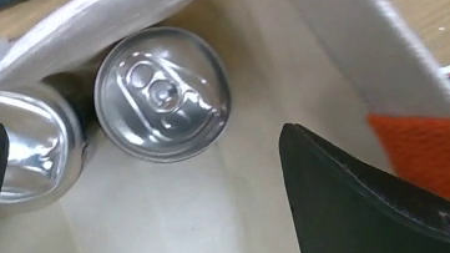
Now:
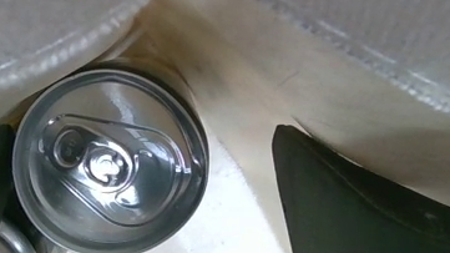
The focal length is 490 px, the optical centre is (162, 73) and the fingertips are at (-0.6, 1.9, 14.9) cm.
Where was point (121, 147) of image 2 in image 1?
[177, 84]
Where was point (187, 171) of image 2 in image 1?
[216, 113]
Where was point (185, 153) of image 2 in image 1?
[217, 100]
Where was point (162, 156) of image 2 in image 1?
[203, 98]
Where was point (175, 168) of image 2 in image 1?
[209, 109]
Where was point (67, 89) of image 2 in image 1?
[152, 35]
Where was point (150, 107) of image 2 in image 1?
[201, 62]
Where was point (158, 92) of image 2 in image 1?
[210, 53]
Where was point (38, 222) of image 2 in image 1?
[100, 117]
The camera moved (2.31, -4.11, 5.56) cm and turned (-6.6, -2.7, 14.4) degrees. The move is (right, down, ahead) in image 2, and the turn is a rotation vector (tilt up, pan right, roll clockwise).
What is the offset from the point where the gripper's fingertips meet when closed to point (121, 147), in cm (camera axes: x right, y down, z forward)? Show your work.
Same point in image 1: (177, 84)
Lens distortion: small
Without the rotation = (177, 84) rotated by (6.6, 2.7, -14.4) degrees = (195, 21)
Disparity in y = 21 - 147 = -126 px
Pixels from centre = 21 - 73 = -52 px
Depth = (focal length * move down - pixels from centre * move ahead) / disparity = (490 * (-4.11) - (-52) * 5.56) / (-126) = (-2013.9 - (-289.12)) / (-126) = -1724.78 / (-126) = 13.7 cm
Right of the camera = (x - centre x) * depth / focal length = (121 - 162) * 13.7 / 490 = -1.1 cm
Down from the camera = (y - centre y) * depth / focal length = (147 - 73) * 13.7 / 490 = 2.1 cm
From the fingertips = (right, down, depth) - fingertips = (-1.1, 2.1, 13.7) - (-0.6, 1.9, 14.9) = (-0.5, 0.2, -1.2) cm
Between the fingers? yes
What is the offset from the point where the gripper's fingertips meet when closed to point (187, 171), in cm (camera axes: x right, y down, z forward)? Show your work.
Same point in image 1: (216, 113)
Lens distortion: small
Without the rotation = (216, 113) rotated by (6.6, 2.7, -14.4) degrees = (240, 39)
Disparity in y = 39 - 171 = -132 px
Pixels from centre = 39 - 73 = -34 px
Depth = (focal length * move down - pixels from centre * move ahead) / disparity = (490 * (-4.11) - (-34) * 5.56) / (-132) = (-2013.9 - (-189.04)) / (-132) = -1824.86 / (-132) = 13.8 cm
Right of the camera = (x - centre x) * depth / focal length = (187 - 162) * 13.8 / 490 = 0.7 cm
Down from the camera = (y - centre y) * depth / focal length = (171 - 73) * 13.8 / 490 = 2.8 cm
From the fingertips = (right, down, depth) - fingertips = (0.7, 2.8, 13.8) - (-0.6, 1.9, 14.9) = (1.3, 0.9, -1.1) cm
Between the fingers? yes
